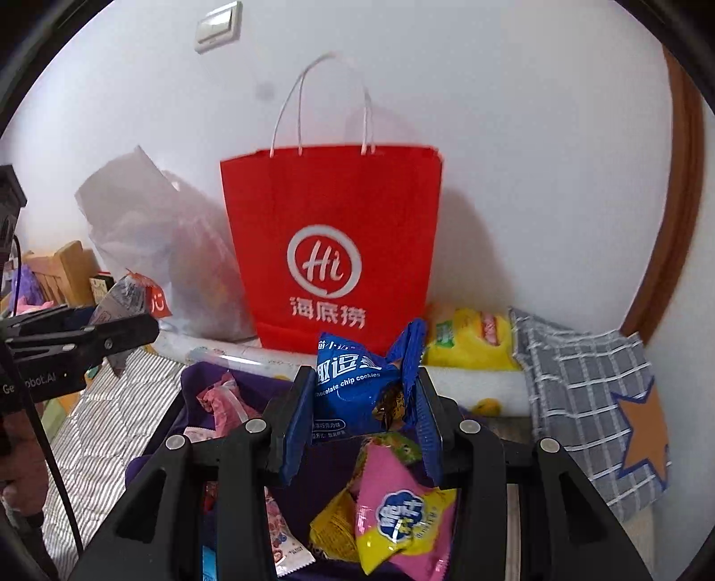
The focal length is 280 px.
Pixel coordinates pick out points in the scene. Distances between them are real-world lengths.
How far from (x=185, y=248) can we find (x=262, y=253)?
4.61 inches

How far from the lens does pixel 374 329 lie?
318 mm

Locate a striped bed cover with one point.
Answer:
[103, 429]

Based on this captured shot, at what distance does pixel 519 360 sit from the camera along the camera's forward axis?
32.5cm

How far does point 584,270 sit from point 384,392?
444 mm

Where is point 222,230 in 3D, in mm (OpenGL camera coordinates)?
(-235, 123, -407)

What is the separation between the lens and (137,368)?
0.328m

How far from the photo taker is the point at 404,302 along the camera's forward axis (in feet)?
0.948

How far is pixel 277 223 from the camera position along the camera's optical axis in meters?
0.268

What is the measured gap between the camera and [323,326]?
13.16 inches

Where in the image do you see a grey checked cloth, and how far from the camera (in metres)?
(581, 385), 0.267 metres

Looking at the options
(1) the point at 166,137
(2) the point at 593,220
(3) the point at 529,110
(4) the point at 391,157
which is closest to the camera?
(4) the point at 391,157

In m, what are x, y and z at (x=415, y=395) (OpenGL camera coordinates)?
(0.020, -0.035, -0.102)

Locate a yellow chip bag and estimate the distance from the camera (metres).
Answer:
(469, 340), 0.348 metres

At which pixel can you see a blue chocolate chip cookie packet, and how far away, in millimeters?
(353,385), 106 millimeters

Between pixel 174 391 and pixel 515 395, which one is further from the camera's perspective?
pixel 174 391

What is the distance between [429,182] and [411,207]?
28 mm

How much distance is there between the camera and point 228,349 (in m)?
0.324

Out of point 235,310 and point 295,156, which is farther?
point 235,310

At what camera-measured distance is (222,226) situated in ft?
1.340

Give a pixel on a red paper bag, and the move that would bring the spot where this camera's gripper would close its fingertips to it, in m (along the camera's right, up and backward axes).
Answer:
(331,250), offset (-0.033, 0.090, -0.144)

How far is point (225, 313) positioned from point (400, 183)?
0.296m
